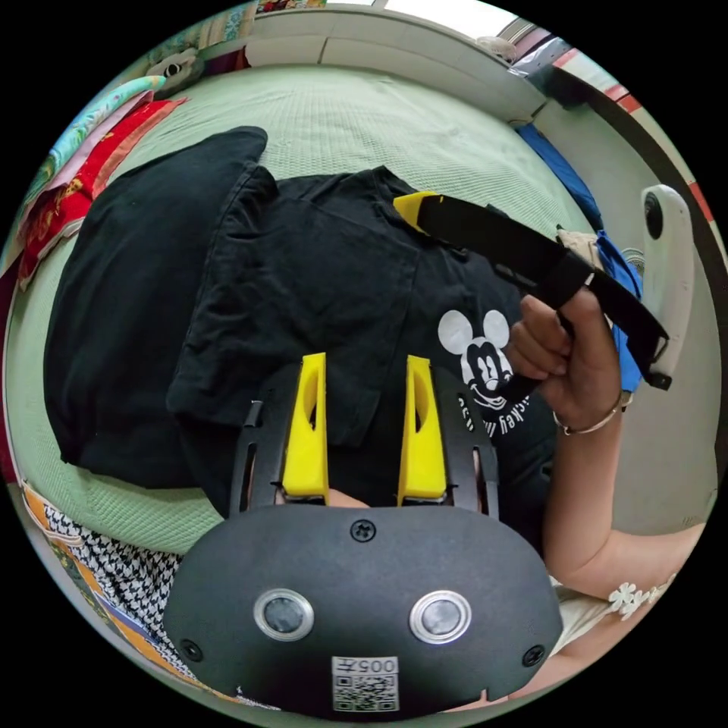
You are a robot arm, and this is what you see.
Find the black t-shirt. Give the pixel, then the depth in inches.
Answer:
(x=326, y=280), 9.0 inches
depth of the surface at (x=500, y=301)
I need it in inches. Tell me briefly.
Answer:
The camera is 12.1 inches from the surface at (x=500, y=301).
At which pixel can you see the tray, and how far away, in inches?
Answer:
I can't find the tray in this picture.
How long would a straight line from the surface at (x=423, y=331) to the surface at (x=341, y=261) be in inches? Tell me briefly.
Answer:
I'd say 5.2 inches.
